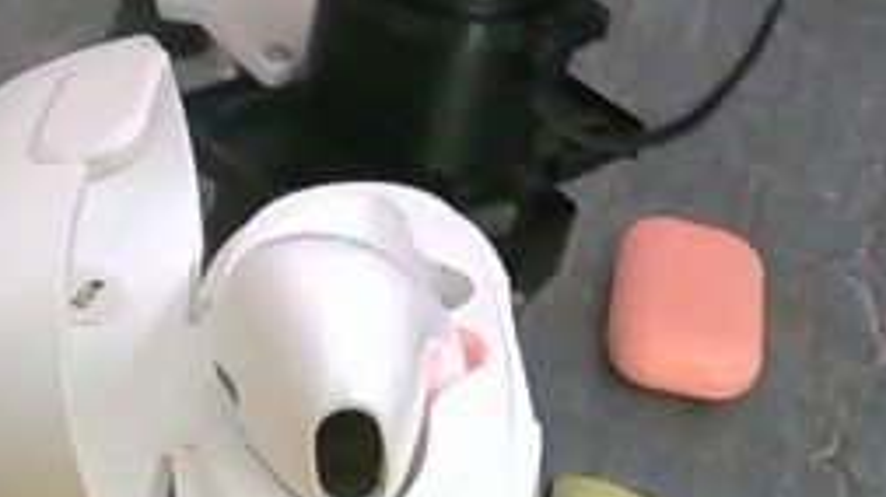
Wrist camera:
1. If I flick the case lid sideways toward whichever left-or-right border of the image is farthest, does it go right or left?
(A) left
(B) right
(B) right
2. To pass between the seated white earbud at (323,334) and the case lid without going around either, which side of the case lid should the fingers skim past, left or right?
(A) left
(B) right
(B) right
